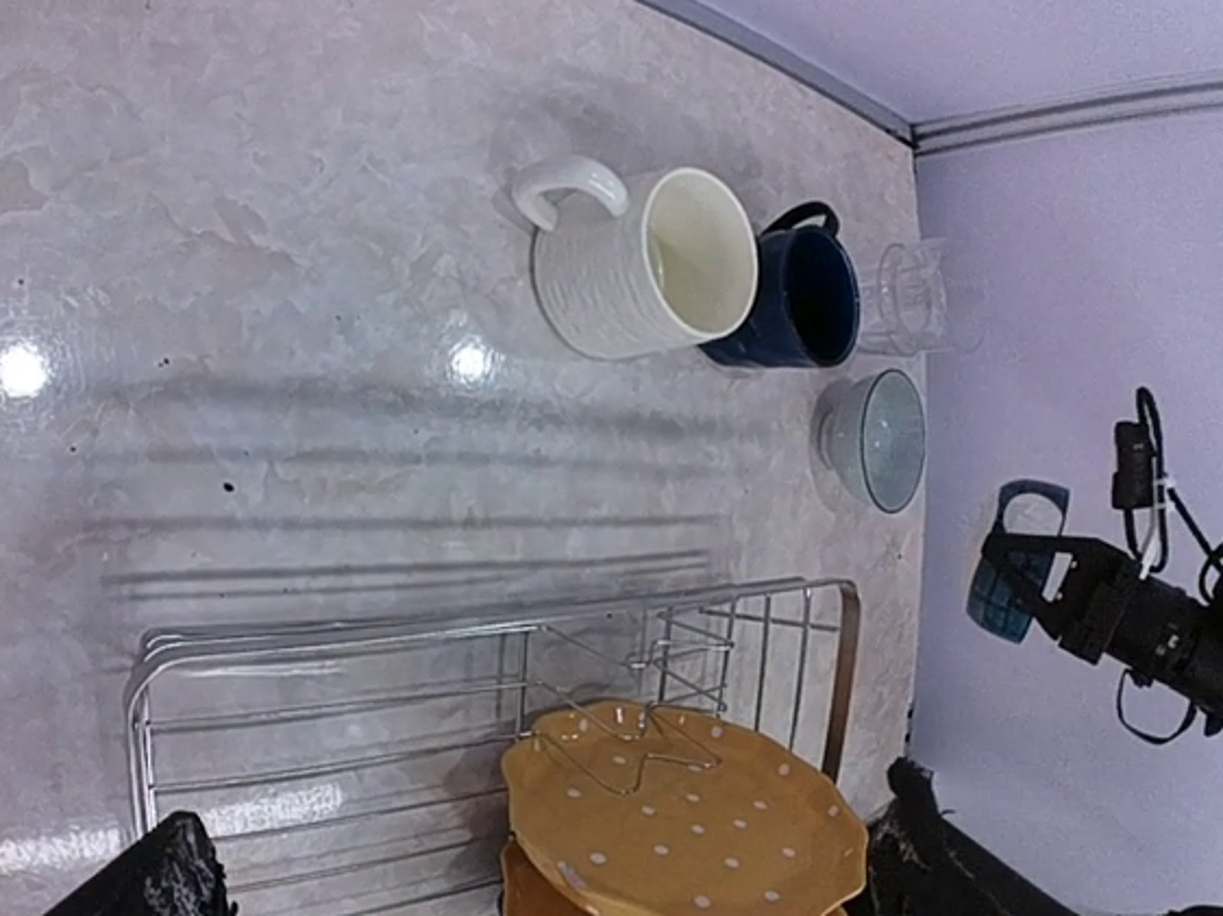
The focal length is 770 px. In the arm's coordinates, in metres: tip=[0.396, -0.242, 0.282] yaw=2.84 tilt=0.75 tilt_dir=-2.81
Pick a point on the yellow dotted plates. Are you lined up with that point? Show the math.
Yellow dotted plates: at (697, 821)
Spot straight below the gripper: (169, 580)
Error right in the image ≈ 0.224 m
Error up in the image ≈ -0.140 m
Image right, in the arm's axes = (cos(yaw), sin(yaw)) = (cos(2.84), sin(2.84)) = (-0.955, 0.297)
Image up, in the arm's axes = (-sin(yaw), cos(yaw)) = (-0.297, -0.955)
Move = error right × image right + error up × image up = 0.224 × (-0.955, 0.297) + (-0.140) × (-0.297, -0.955) = (-0.172, 0.200) m
New position = tip + move = (0.396, -0.242) + (-0.172, 0.200) = (0.224, -0.042) m
Distance to move = √((-0.172)² + 0.200²) = 0.264 m
Lined up (within 0.02 m)? 0.264 ≥ 0.02, so no
